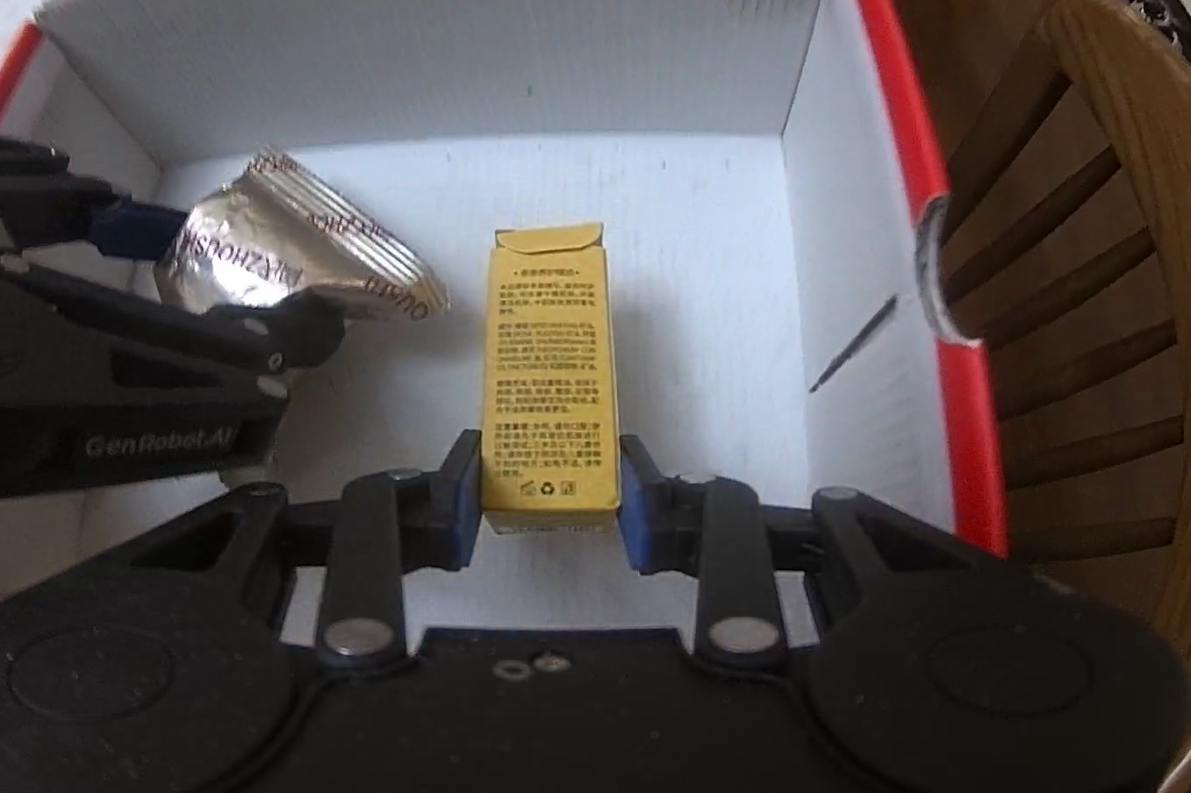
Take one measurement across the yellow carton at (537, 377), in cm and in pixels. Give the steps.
Physical size ≈ 2.6 cm
Opposite edges: (484, 379), (616, 376)
Size in pixels = √((616 − 484)² + (379 − 376)²) = 132 px
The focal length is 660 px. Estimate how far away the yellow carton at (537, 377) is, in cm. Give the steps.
Distance = focal length × physical size ÷ size in pixels = 660 × 2.6 ÷ 132 = 13.0 cm
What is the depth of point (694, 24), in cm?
17.8
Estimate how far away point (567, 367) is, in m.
0.13
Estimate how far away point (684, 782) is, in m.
0.04
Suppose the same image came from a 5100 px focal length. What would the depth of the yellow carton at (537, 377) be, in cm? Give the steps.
Distance = focal length × physical size ÷ size in pixels = 5100 × 2.6 ÷ 132 = 100.5 cm
